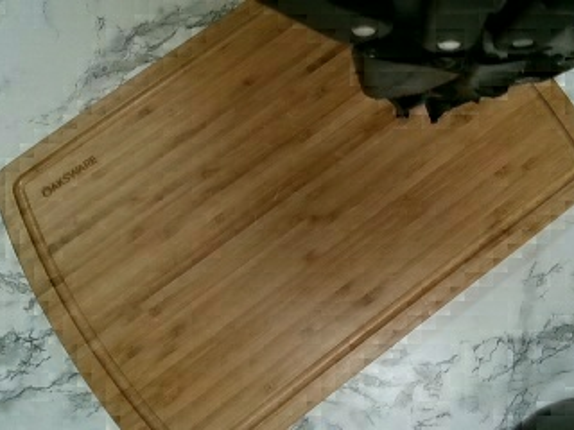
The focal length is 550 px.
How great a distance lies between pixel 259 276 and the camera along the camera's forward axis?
16.49 inches

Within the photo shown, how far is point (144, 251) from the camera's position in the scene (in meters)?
0.432

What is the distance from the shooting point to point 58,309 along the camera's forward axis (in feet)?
1.416

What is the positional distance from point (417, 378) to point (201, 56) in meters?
0.308

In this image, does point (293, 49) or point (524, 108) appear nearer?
point (524, 108)

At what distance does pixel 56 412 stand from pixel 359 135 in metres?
0.307

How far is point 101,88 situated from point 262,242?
7.76 inches

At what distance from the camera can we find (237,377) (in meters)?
0.408

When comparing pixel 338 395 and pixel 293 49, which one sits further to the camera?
pixel 293 49

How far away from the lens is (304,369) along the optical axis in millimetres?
404

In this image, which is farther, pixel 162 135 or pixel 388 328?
pixel 162 135

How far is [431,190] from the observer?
1.367 ft

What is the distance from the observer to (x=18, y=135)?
47.7 centimetres

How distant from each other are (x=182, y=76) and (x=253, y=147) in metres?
0.088

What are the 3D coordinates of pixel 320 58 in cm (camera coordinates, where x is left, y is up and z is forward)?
(-2.7, 12.8, 45.0)

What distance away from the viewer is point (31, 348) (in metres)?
0.431

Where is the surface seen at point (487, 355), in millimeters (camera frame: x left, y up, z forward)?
(-149, -105, 407)

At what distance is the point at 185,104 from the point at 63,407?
9.72 inches

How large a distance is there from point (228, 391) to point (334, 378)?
7.7 centimetres

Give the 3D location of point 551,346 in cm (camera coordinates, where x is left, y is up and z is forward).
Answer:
(-19.8, -9.9, 40.6)

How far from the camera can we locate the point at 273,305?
414mm
